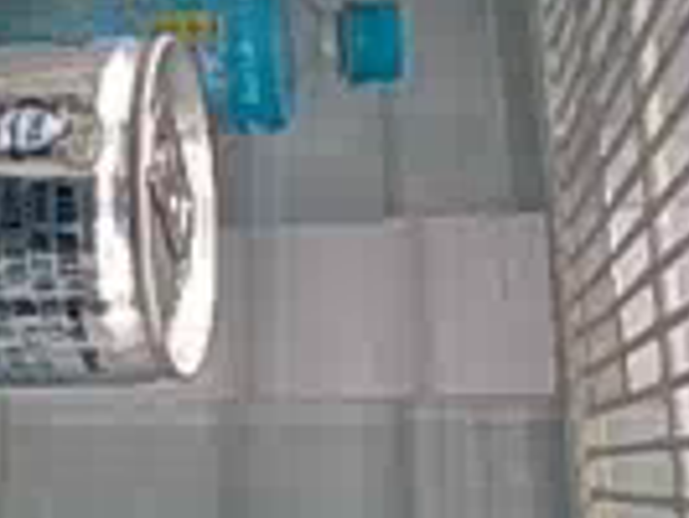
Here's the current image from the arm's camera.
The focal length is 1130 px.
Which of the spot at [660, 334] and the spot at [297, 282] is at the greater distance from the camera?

the spot at [297, 282]

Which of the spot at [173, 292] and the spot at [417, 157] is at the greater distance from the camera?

the spot at [417, 157]

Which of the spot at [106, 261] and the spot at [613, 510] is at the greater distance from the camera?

the spot at [613, 510]

